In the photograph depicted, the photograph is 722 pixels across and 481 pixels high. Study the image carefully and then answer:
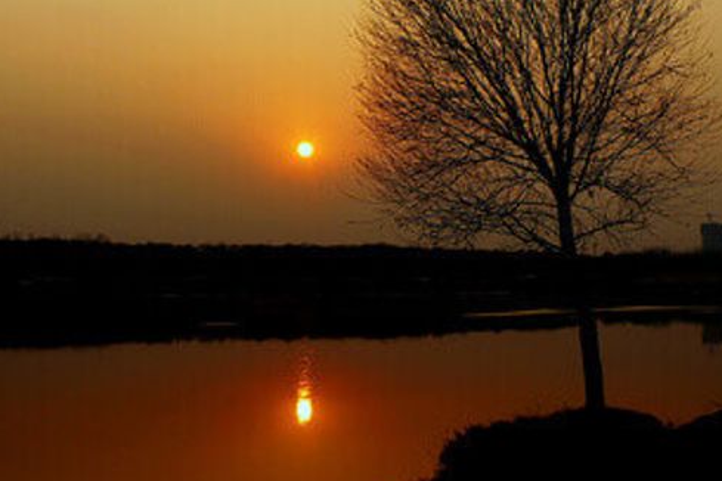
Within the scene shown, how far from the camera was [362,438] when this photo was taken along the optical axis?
78.7 ft

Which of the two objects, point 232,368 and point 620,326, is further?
point 620,326

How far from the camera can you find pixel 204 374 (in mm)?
32250

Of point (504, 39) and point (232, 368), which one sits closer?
point (504, 39)

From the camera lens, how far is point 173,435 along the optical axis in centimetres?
2418

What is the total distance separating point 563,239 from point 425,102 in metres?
4.13

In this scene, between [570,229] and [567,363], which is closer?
[570,229]

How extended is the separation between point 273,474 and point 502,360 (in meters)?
14.3

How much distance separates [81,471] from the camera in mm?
21242

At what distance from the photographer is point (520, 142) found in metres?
27.9

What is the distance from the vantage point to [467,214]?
2865cm

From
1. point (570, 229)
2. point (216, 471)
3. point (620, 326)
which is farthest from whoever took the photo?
point (620, 326)

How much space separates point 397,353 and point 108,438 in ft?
45.8

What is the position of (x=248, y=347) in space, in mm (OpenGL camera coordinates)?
(-3103, -2960, -38090)

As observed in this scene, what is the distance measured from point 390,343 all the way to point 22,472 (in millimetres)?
19879

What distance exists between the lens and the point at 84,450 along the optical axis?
22848 millimetres

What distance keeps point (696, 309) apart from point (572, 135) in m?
30.8

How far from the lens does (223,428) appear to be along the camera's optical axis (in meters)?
24.8

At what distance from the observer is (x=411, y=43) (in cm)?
2849

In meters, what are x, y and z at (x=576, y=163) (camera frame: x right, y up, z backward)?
(4.50, 1.62, -28.21)

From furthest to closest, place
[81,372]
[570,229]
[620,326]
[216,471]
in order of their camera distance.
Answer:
[620,326]
[81,372]
[570,229]
[216,471]

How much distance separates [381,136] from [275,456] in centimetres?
919

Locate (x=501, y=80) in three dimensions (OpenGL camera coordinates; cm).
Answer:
(288, 329, -2775)
